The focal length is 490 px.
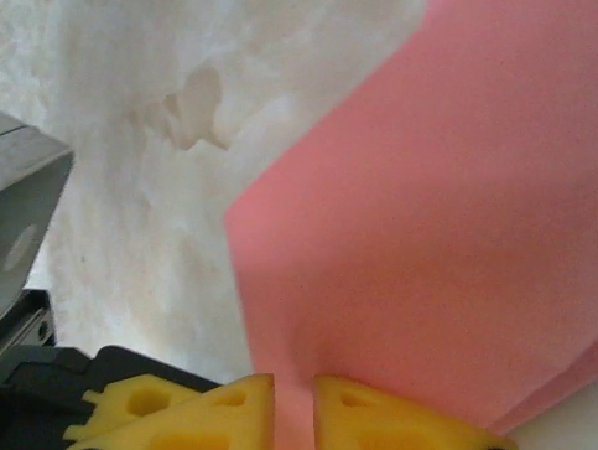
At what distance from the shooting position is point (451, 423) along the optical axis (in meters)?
0.071

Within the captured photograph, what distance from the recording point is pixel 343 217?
11.5 centimetres

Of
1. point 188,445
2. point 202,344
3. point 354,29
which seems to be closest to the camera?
point 188,445

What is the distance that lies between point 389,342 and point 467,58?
60 millimetres

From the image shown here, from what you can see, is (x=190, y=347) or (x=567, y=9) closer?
(x=567, y=9)

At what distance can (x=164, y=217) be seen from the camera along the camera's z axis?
18.9 centimetres

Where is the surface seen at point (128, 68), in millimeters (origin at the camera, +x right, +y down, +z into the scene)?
(-72, -66, 203)

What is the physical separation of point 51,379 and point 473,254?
0.099 m

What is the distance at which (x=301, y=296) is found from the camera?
12.9 centimetres

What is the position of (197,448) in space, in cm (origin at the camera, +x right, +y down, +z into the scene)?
(-1.5, 3.3, 7.2)

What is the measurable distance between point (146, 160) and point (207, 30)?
0.066 metres

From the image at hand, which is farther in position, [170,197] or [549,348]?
[170,197]

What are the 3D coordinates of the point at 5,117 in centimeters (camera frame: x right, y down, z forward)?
(-5.7, -2.1, 9.2)

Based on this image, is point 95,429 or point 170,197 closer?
point 95,429

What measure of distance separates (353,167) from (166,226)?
3.96 inches

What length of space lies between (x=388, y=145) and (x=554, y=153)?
3.3 cm

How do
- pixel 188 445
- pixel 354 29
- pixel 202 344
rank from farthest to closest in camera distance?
pixel 202 344 → pixel 354 29 → pixel 188 445

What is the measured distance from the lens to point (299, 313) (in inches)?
5.15

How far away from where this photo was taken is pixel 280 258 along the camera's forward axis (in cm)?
13.6

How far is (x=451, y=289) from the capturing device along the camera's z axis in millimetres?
95

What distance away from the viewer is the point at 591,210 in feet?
0.247

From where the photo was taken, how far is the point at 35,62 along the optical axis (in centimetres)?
32.5

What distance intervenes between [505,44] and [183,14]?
4.64 inches
